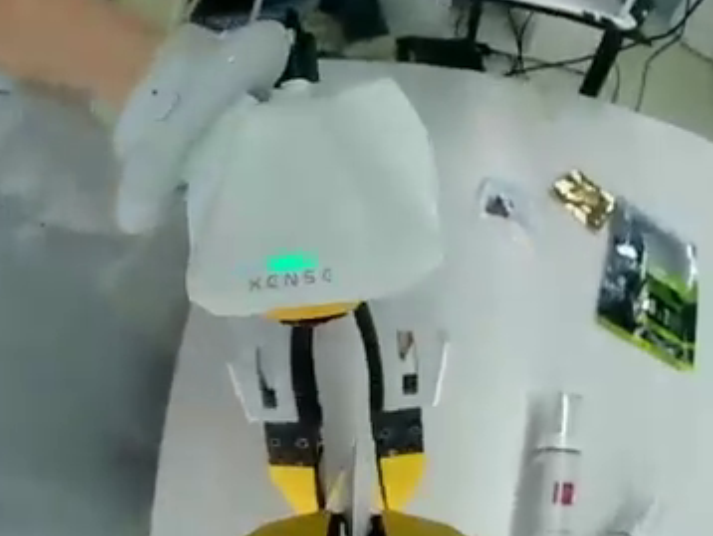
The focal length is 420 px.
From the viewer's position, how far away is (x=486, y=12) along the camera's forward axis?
58.21 inches

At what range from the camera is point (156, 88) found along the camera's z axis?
0.251 feet

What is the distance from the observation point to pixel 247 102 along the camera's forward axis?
0.291ft

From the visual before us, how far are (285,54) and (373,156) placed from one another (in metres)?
0.03

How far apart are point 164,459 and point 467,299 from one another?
259 mm

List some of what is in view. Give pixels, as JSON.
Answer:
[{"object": "tube", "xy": [351, 525]}]

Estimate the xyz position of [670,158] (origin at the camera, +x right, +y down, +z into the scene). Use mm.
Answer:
(405, -161, 430)

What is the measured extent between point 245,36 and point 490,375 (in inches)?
10.84

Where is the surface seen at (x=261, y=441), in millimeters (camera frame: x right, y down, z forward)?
(-65, 117, 267)

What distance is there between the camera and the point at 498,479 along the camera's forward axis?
0.830 feet

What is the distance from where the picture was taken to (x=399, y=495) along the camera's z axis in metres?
0.17

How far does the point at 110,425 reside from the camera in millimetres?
249

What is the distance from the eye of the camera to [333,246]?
86mm

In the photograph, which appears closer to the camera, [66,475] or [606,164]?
[66,475]

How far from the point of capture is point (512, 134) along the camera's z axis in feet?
1.39

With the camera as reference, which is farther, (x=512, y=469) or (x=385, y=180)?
(x=512, y=469)

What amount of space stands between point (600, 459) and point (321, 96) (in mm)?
309
